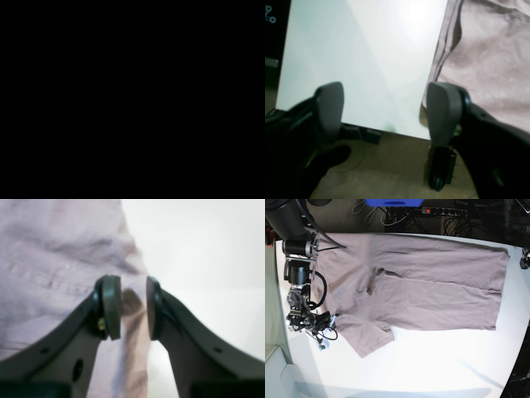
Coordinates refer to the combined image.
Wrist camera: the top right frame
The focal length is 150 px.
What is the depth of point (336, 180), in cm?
98.0
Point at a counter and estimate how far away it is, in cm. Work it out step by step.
Position in the image: (373, 55)
Endpoints: (283, 49), (430, 68)
Apparent size = √((430 - 283)² + (68 - 49)²) = 148 px
True size ≈ 18.3 cm
Distance from the camera = focal length · true size / apparent size = 150 · 18.3 / 148 = 18.5 cm
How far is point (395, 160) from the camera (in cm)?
97.3
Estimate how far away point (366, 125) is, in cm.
19.3
